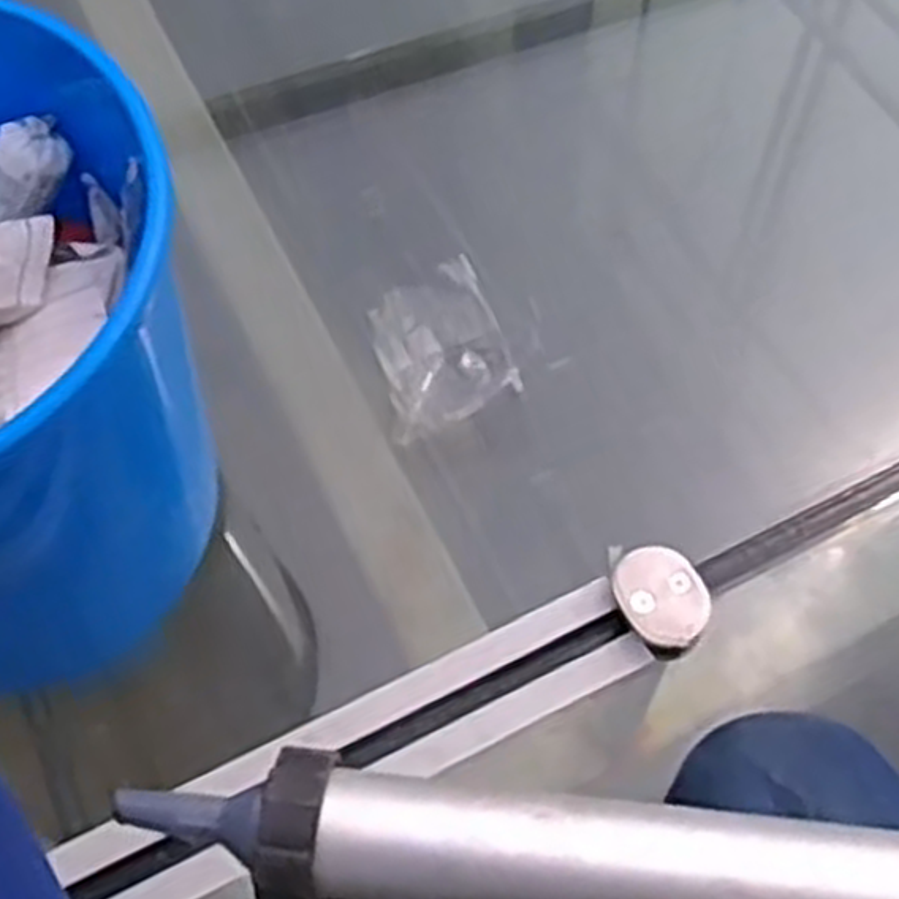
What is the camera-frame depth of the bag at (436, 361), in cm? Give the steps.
Edges: (396, 287), (460, 427)
Actual size across the view ≈ 11.9 cm
Size in pixels = √((460 - 396)² + (427 - 287)²) = 154 px
Focal length ≈ 1230 px
Distance from the camera = focal length · actual size / size in pixels = 1230 · 11.9 / 154 = 95.0 cm
